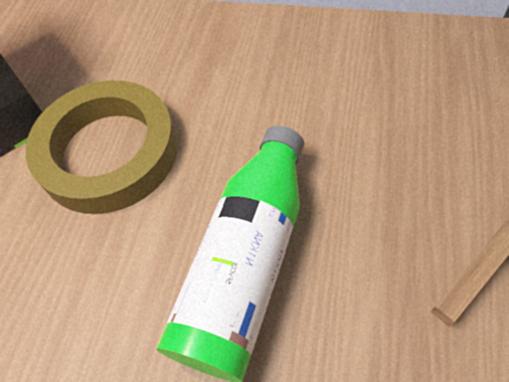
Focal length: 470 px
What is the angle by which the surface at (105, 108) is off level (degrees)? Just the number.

90

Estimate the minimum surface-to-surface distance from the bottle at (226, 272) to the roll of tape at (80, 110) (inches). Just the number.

2.3

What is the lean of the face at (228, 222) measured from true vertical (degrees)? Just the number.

70

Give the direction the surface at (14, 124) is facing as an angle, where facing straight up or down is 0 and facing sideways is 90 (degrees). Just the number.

90

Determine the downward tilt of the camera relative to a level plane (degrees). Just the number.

59

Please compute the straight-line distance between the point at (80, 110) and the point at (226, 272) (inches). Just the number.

8.1

